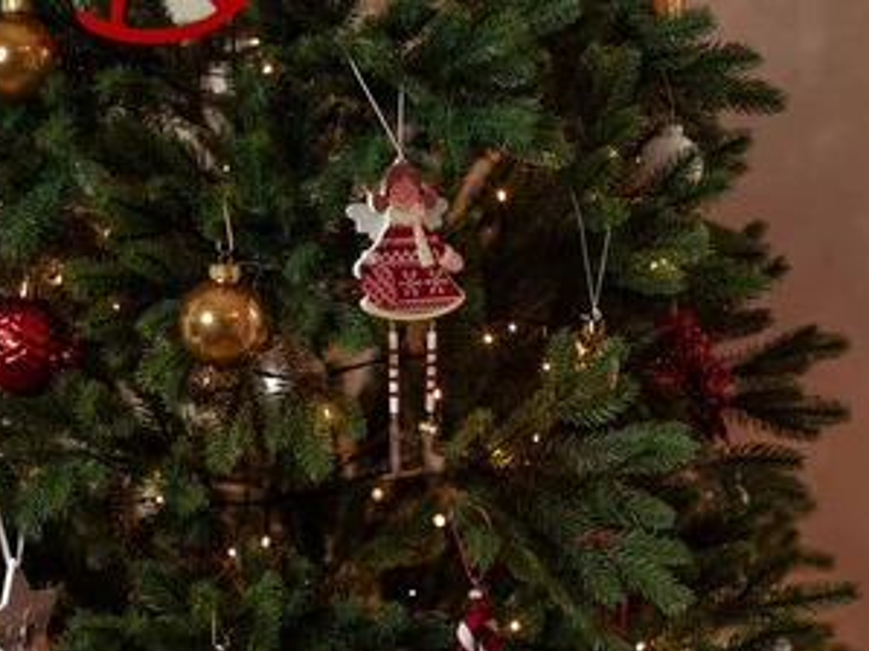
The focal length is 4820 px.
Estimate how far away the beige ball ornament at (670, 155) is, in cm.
386.4
